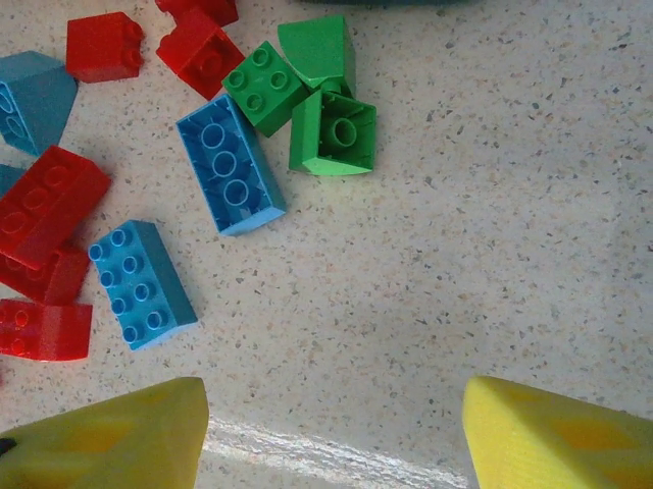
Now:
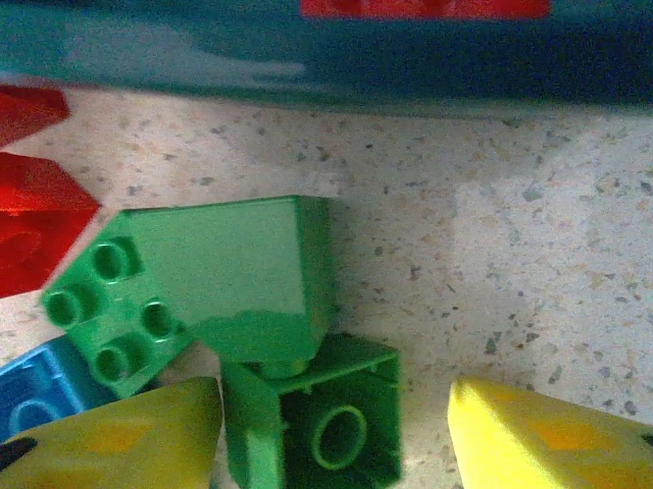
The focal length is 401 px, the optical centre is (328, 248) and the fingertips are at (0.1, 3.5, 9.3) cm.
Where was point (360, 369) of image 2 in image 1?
[356, 103]
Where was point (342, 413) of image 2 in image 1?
[344, 121]
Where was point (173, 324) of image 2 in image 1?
[285, 81]
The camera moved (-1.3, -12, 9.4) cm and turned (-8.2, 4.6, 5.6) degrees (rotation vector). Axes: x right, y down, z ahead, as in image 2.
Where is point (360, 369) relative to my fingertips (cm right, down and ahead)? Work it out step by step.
In image 1: (356, 103)
Lens distortion: small
Without the rotation = (356, 103) rotated by (8.2, -4.6, -5.6) degrees = (306, 34)
Disparity in y = 34 − 369 = -335 px
Pixels from centre = 34 − 248 = -214 px
Depth = (focal length × move down − pixels from centre × move ahead) ÷ disparity = (401 × (-12) − (-214) × 9.4) ÷ (-335) = (-4812 − (-2011.6)) ÷ (-335) = -2800.4 ÷ (-335) = 8.4 cm
Right of the camera = (x − centre x) × depth ÷ focal length = (360 − 328) × 8.4 ÷ 401 = 0.7 cm
Down from the camera = (y − centre y) × depth ÷ focal length = (369 − 248) × 8.4 ÷ 401 = 2.5 cm
From the fingertips = (right, down, depth) − fingertips = (0.7, 2.5, 8.4) − (0.1, 3.5, 9.3) = (0.6, -1.0, -0.9) cm
Would closing now pinch that exact spot? maybe
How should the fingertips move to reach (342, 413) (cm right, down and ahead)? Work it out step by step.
In image 1: (344, 121)
Lens distortion: small
Without the rotation = (344, 121) rotated by (8.2, -4.6, -5.6) degrees = (296, 55)
Disparity in y = 55 − 413 = -358 px
Pixels from centre = 55 − 248 = -193 px
Depth = (focal length × move down − pixels from centre × move ahead) ÷ disparity = (401 × (-12) − (-193) × 9.4) ÷ (-358) = (-4812 − (-1814.2)) ÷ (-358) = -2997.8 ÷ (-358) = 8.4 cm
Right of the camera = (x − centre x) × depth ÷ focal length = (342 − 328) × 8.4 ÷ 401 = 0.3 cm
Down from the camera = (y − centre y) × depth ÷ focal length = (413 − 248) × 8.4 ÷ 401 = 3.5 cm
From the fingertips = (right, down, depth) − fingertips = (0.3, 3.5, 8.4) − (0.1, 3.5, 9.3) = (0.2, 0.0, -0.9) cm
Would closing now pinch that exact spot? yes
